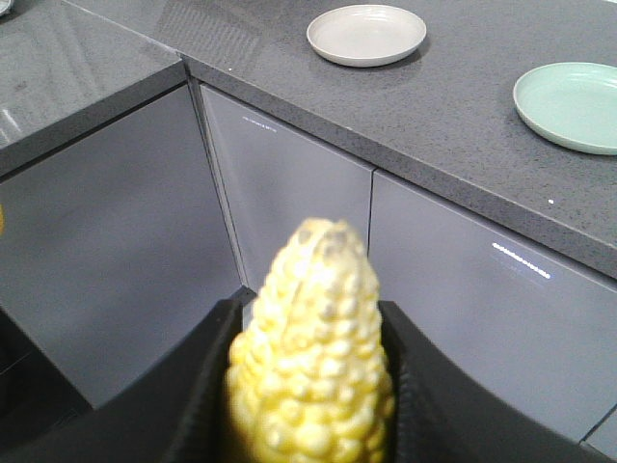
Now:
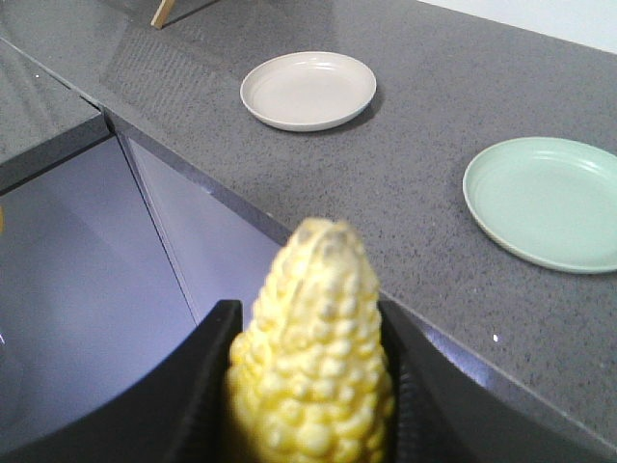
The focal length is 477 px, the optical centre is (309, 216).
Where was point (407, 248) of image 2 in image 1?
[470, 146]
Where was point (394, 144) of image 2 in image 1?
[446, 74]
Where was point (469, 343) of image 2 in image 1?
[531, 206]
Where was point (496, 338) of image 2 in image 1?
[551, 201]
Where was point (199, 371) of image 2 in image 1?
on the gripper
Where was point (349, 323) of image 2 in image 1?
moved
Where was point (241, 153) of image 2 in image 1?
[314, 85]
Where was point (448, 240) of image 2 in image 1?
[504, 140]
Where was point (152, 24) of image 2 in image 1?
out of view
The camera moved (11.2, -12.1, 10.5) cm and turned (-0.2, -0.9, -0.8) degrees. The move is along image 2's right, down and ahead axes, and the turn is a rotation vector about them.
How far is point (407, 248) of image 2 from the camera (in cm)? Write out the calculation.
Match in image 1: (470, 146)
Lens distortion: small
Without the rotation = (470, 146) rotated by (0.2, 0.9, 0.8) degrees = (479, 146)
Shift in y = 146 - 248 = -102 px
Pixels from centre = 146 - 216 = -70 px
Depth = (focal length * move down - pixels from centre * move ahead) / shift = (477 * (-12.1) - (-70) * 10.5) / (-102) = (-5771.7 - (-735)) / (-102) = -5036.7 / (-102) = 49.4 cm
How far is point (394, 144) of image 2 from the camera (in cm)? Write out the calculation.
Match in image 1: (446, 74)
Lens distortion: small
Without the rotation = (446, 74) rotated by (0.2, 0.9, 0.8) degrees = (456, 74)
Shift in y = 74 - 144 = -70 px
Pixels from centre = 74 - 216 = -142 px
Depth = (focal length * move down - pixels from centre * move ahead) / shift = (477 * (-12.1) - (-142) * 10.5) / (-70) = (-5771.7 - (-1491)) / (-70) = -4280.7 / (-70) = 61.2 cm
